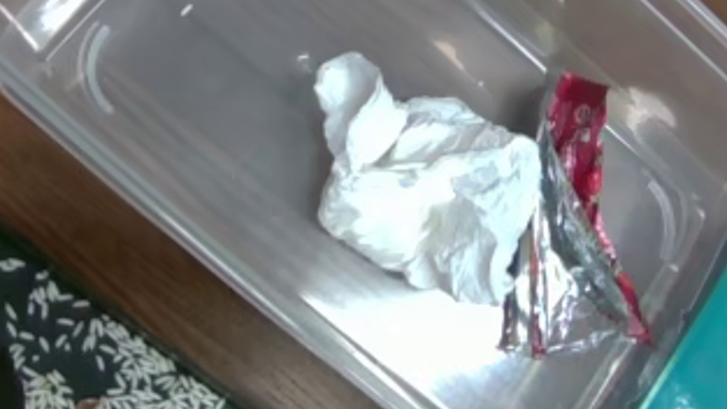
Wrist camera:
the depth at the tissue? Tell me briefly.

From the lens, the tissue is about 31.6 cm away.

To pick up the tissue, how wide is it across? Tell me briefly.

The breadth of the tissue is about 8.9 cm.

